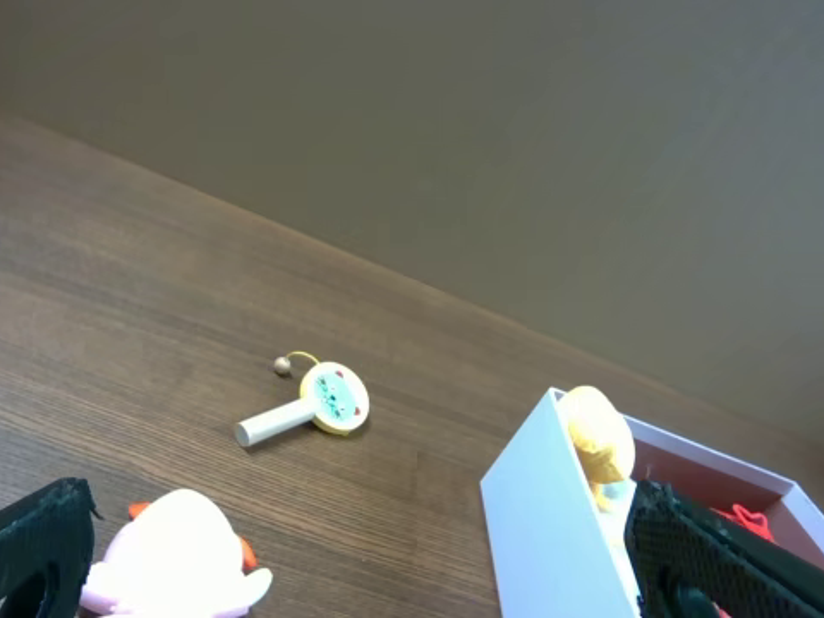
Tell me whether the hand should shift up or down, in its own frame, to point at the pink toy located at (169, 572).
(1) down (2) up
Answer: 1
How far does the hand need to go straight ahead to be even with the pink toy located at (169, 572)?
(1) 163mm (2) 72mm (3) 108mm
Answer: 2
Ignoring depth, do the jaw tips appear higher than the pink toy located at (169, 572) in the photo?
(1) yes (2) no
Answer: 1
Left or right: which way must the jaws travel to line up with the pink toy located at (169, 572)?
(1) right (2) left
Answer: 2
